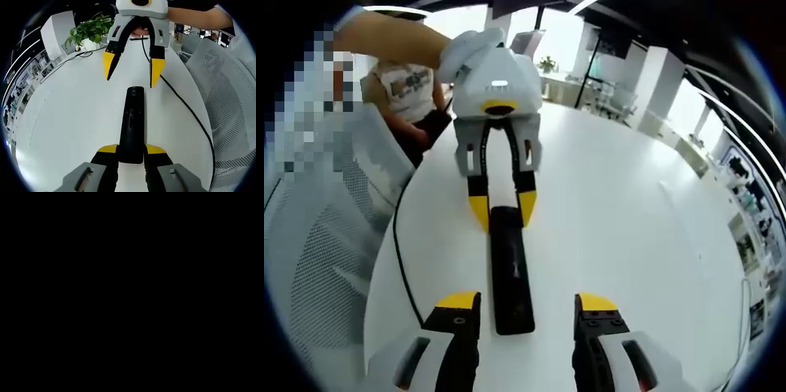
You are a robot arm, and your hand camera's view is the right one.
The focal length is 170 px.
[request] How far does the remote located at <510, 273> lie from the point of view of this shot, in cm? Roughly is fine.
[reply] 17 centimetres
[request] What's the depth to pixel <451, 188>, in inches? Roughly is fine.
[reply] 10 inches
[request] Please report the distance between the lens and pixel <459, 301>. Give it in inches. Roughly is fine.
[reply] 3 inches
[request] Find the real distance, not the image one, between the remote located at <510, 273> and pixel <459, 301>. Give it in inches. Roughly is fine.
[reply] 3 inches
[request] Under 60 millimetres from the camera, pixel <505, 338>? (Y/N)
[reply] N
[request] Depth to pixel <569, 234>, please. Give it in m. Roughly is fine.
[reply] 0.23 metres
